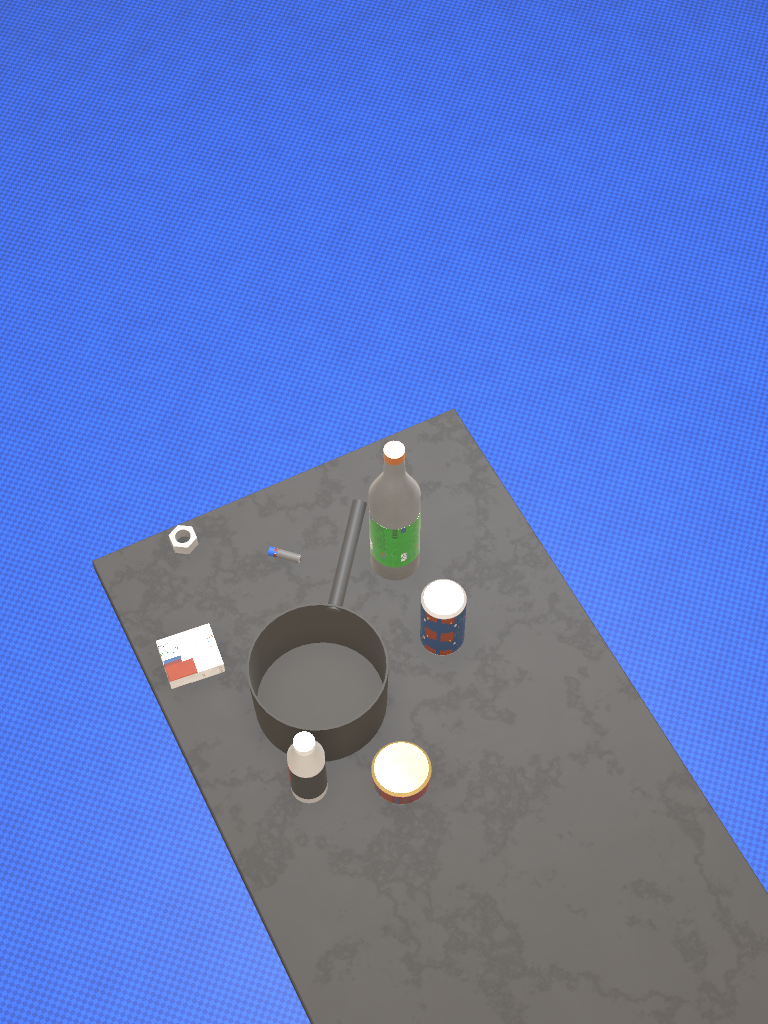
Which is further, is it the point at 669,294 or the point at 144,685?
the point at 669,294

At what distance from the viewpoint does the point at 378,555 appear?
8.271ft

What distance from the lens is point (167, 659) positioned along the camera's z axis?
8.102 feet

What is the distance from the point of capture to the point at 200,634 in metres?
2.491

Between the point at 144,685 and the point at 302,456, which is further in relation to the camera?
the point at 302,456

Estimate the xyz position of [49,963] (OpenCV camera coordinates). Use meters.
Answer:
(-0.596, 0.805, 2.990)

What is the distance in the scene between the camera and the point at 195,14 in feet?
14.043

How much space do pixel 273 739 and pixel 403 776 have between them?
196 millimetres

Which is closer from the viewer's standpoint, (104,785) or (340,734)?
(340,734)

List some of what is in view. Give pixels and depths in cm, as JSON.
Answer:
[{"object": "battery", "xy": [284, 555], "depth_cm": 257.7}, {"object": "bottle", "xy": [394, 517], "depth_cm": 241.1}]

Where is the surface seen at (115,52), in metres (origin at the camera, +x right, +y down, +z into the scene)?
(-0.674, -1.153, 4.210)

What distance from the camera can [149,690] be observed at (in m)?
3.273

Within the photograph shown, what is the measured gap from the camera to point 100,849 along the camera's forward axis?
10.176ft

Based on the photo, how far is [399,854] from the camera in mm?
2335

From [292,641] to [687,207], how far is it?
6.218ft

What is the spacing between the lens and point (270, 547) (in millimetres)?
2584

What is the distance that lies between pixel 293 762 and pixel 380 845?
0.597ft

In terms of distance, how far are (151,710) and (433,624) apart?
100.7 centimetres
